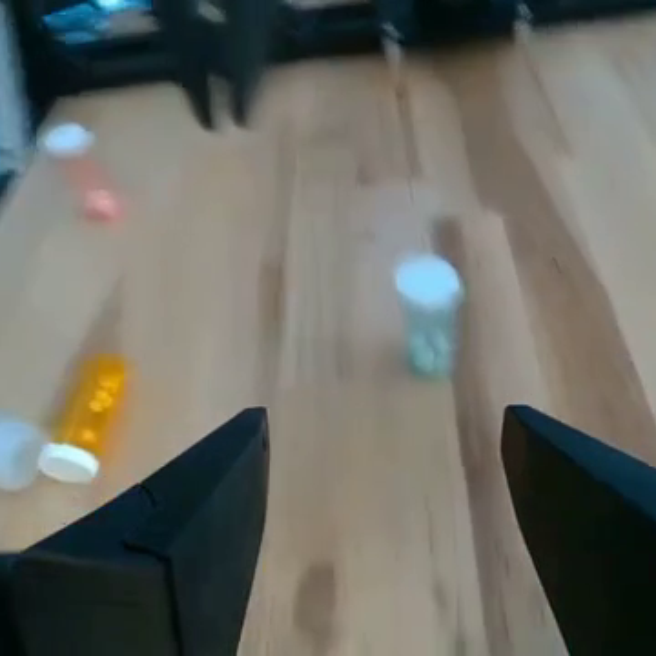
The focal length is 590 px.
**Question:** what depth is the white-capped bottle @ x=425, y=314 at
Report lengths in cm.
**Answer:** 25.8 cm

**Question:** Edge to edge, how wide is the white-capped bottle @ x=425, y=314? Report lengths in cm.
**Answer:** 2.2 cm

